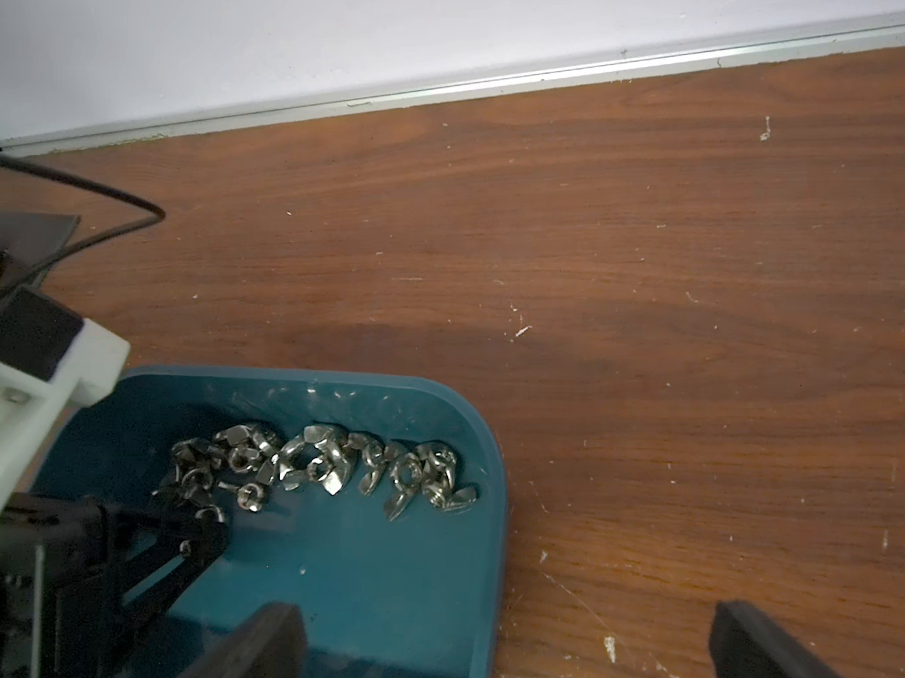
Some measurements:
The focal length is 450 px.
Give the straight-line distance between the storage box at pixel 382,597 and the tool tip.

about 15.3 centimetres

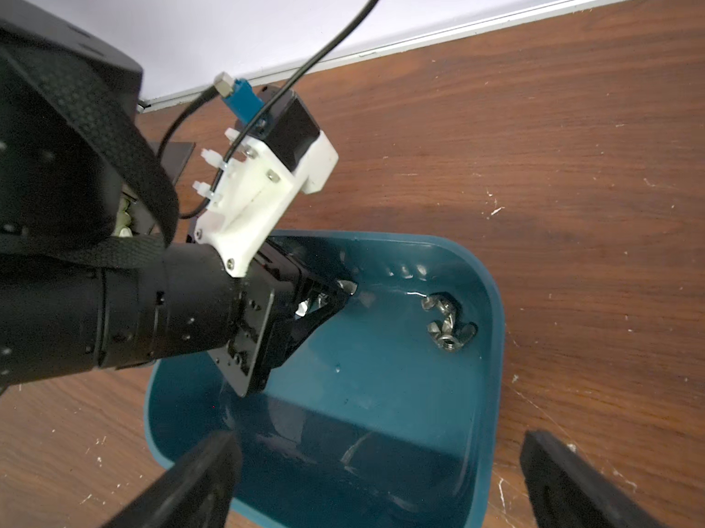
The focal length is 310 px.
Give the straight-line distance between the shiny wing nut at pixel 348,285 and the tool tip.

about 17.7 centimetres

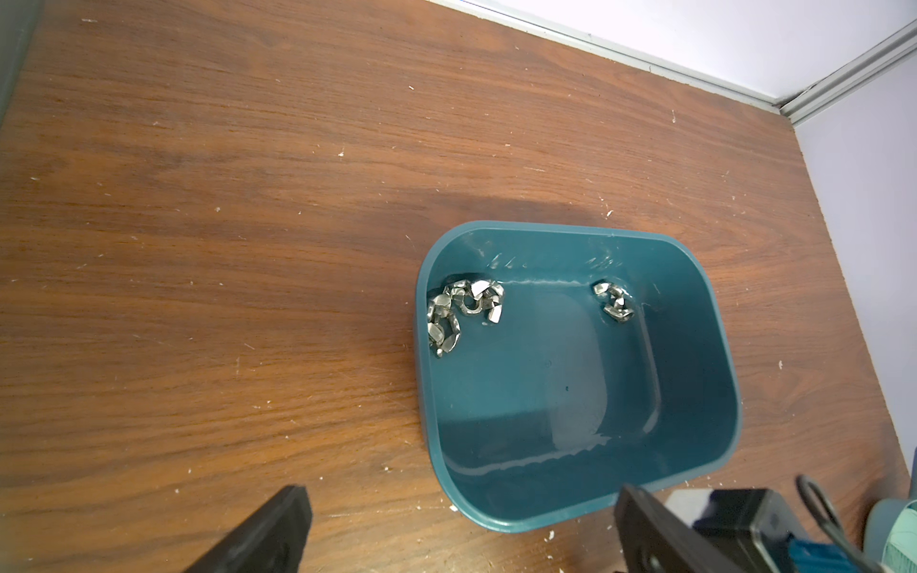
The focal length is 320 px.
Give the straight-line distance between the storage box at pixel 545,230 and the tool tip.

about 16.6 centimetres

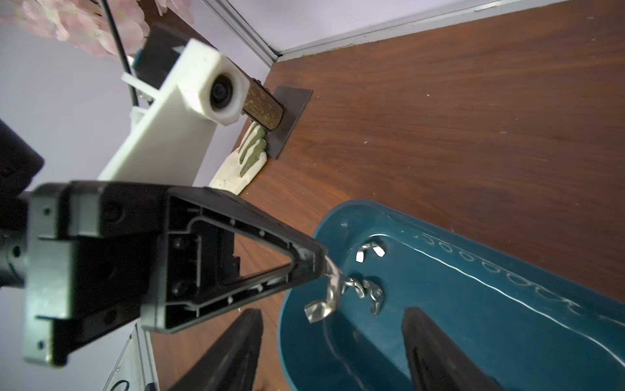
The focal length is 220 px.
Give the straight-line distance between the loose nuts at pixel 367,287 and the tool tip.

about 14.9 centimetres

